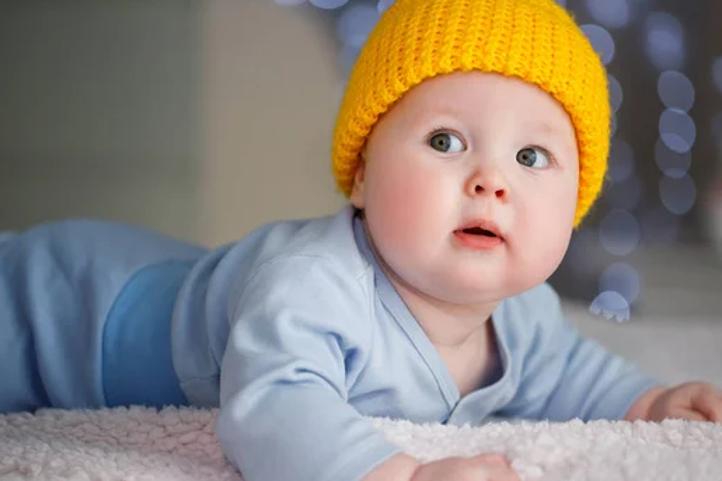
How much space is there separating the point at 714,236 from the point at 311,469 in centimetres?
238

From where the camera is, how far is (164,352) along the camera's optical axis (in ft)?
3.60

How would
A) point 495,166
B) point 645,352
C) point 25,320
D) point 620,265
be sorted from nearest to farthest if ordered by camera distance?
point 495,166, point 25,320, point 645,352, point 620,265

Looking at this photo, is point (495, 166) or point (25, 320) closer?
point (495, 166)

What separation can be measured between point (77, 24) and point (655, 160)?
170 centimetres

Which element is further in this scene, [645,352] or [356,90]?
[645,352]

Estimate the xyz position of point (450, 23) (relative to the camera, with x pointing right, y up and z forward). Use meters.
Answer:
(0.08, 0.20, 0.96)

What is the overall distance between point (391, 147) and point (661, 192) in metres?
2.30

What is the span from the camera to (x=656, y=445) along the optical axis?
0.81 meters

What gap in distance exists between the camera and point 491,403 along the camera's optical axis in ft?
3.45

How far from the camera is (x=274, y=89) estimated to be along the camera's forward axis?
2.95 m

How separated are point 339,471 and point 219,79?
7.25ft

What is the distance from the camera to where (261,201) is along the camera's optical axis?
116 inches

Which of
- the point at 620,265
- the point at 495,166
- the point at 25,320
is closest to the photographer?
the point at 495,166

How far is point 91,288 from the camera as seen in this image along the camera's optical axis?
114cm

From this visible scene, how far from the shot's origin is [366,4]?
303cm

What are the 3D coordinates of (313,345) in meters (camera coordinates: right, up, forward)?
(-0.04, -0.09, 0.85)

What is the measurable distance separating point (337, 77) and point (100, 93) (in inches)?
26.9

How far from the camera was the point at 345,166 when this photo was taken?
106 centimetres

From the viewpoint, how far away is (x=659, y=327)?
1.65 metres

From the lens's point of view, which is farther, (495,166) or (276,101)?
(276,101)

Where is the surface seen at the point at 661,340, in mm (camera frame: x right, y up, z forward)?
(459, -152, 1559)

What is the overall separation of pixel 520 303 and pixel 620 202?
205 cm
